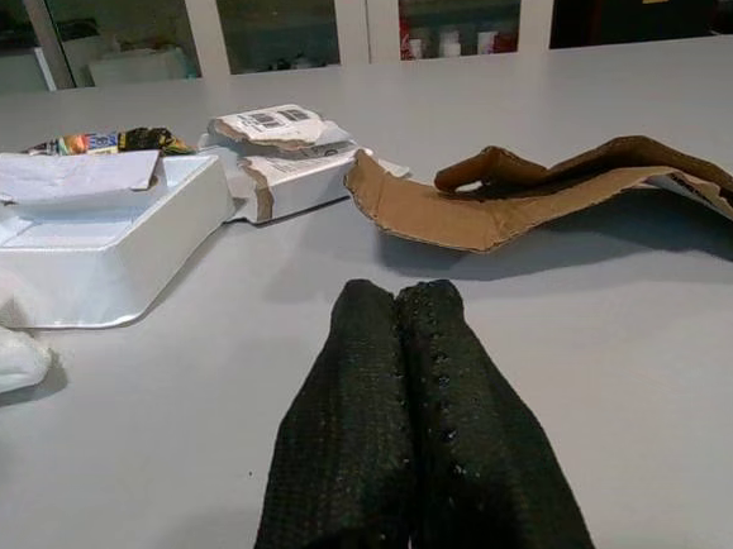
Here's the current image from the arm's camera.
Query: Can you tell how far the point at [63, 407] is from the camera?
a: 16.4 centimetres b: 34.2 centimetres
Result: a
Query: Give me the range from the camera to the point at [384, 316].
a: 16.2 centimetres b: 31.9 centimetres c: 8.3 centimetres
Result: c
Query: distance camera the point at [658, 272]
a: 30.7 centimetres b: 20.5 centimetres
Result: b
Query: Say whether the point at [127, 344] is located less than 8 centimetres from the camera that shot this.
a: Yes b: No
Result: b
